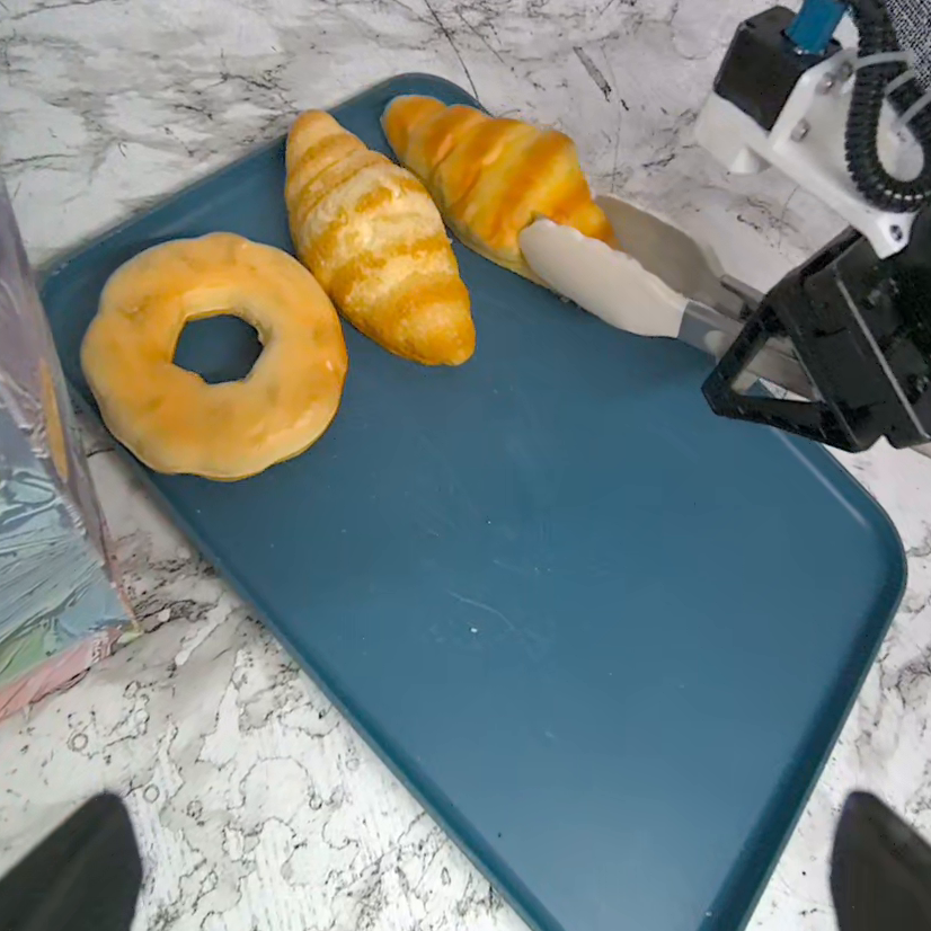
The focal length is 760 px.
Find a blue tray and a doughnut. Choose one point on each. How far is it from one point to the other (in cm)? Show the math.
Blue tray: at (576, 582), depth ≈ 34.2 cm
Doughnut: at (193, 427), depth ≈ 29.4 cm
Offset across the image ≈ 16.9 cm
Depth offset = 34.2 - 29.4 = 4.8 cm
Total distance = √(offset across the image² + depth offset²) = √(16.9² + 4.8²) = 17.6 cm
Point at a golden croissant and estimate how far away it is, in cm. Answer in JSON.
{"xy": [501, 169], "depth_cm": 37.0}
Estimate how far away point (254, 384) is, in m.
0.308
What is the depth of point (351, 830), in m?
0.280
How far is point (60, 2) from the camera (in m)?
0.398
